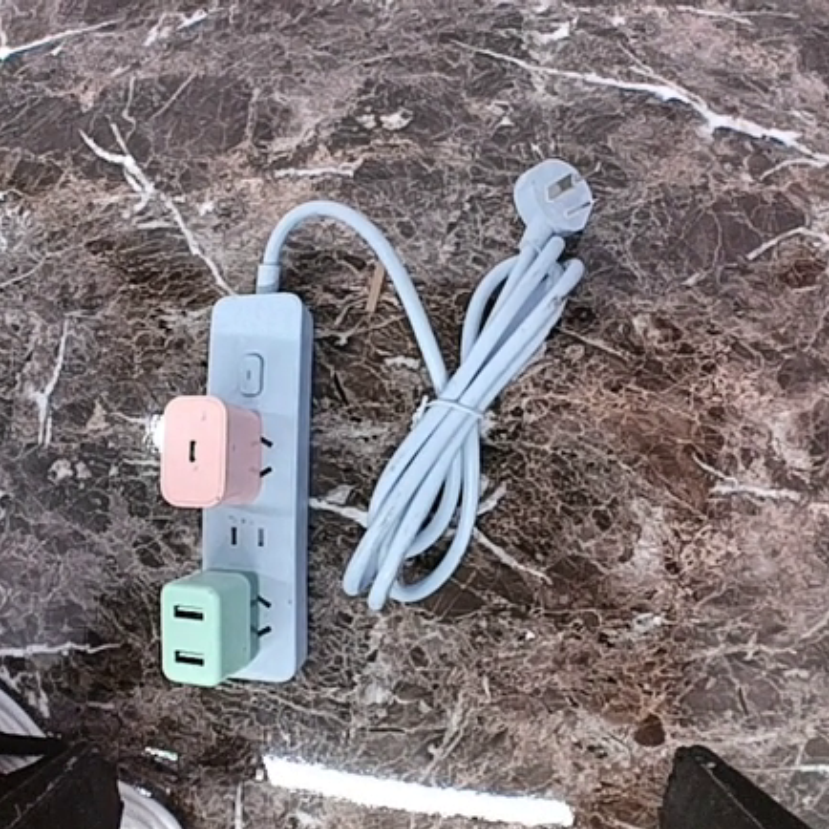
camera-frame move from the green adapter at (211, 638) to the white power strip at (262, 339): 1 cm to the right, 12 cm up and 5 cm forward
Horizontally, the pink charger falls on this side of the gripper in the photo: left
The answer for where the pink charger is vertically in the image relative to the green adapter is up.
